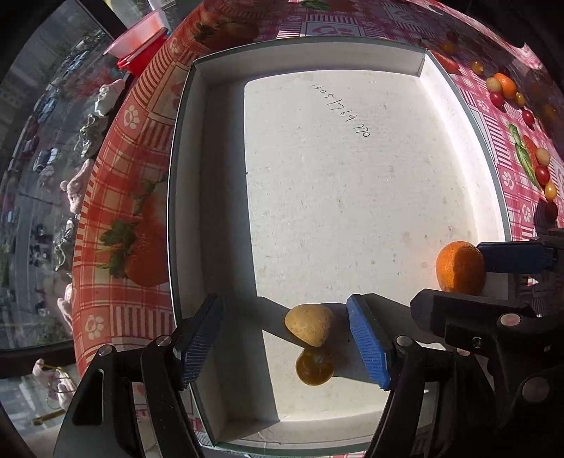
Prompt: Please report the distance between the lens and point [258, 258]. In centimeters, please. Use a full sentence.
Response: Point [258, 258] has a depth from the camera of 13.3 cm.

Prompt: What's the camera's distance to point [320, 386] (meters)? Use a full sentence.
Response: Point [320, 386] appears at a camera distance of 0.120 m.

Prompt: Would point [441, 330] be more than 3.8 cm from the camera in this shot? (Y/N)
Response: Y

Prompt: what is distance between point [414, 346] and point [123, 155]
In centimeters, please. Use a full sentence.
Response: Point [123, 155] lies at a distance from point [414, 346] of about 20.2 cm.

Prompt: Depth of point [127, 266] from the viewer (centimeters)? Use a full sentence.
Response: In camera coordinates, point [127, 266] has a depth of 12.6 cm.

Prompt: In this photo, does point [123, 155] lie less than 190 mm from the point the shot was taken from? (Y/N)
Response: Y

